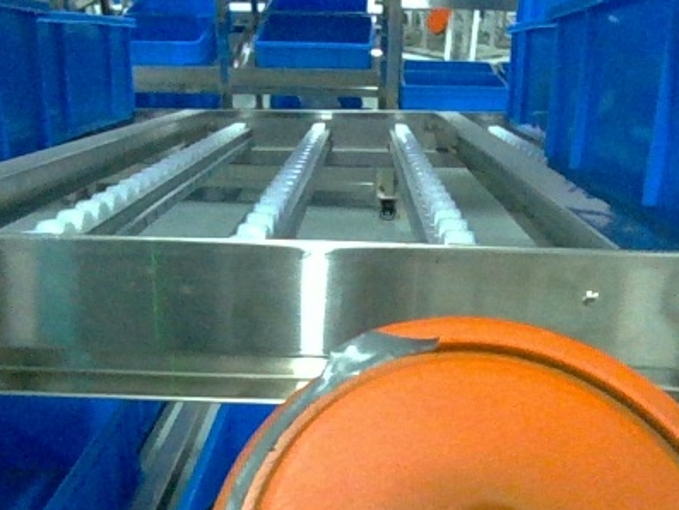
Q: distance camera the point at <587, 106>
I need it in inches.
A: approximately 25.9 inches
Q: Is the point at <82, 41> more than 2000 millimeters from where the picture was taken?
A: no
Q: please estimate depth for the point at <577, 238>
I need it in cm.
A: approximately 44.3 centimeters
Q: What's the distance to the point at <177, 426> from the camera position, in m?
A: approximately 1.195 meters
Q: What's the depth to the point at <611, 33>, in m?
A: approximately 0.593 meters
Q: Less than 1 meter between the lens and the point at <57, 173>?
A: yes
